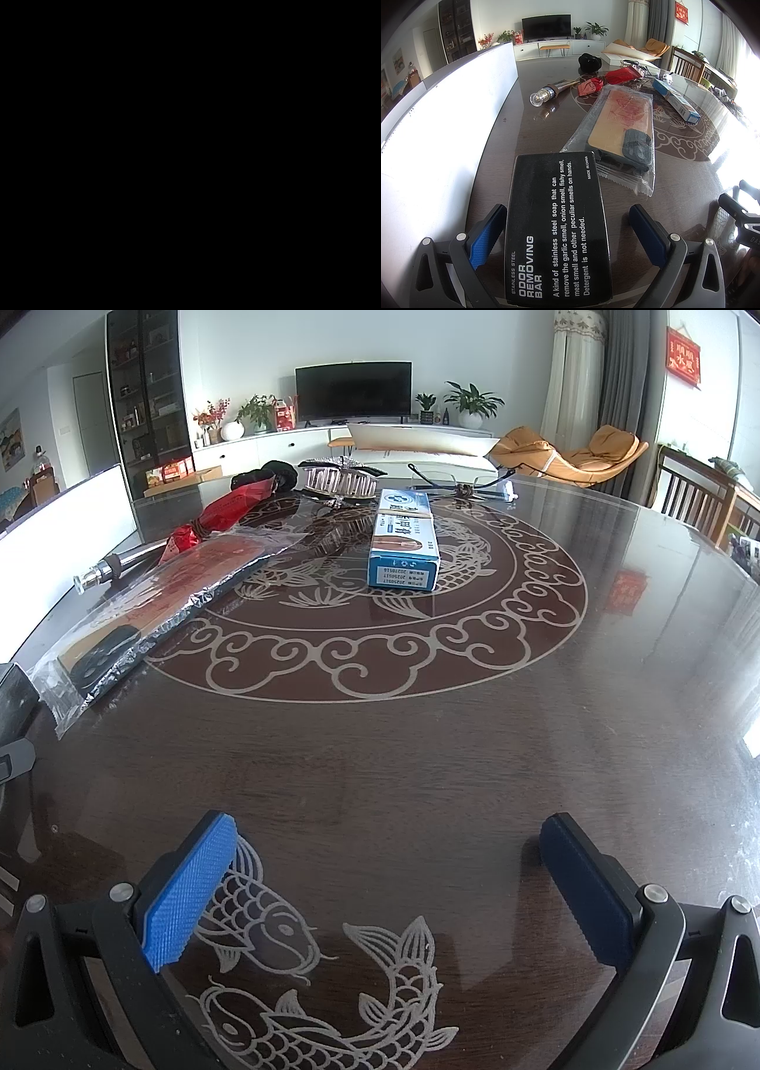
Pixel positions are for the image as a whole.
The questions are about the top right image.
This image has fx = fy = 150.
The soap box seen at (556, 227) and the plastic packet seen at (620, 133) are 12.3 cm apart.
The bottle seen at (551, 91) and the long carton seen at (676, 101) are 23.9 cm apart.
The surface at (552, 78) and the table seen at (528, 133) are 19.3 cm apart.
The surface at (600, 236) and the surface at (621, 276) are 5.2 cm apart.
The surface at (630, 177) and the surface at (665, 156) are 6.3 cm apart.
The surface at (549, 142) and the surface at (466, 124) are 9.3 cm apart.
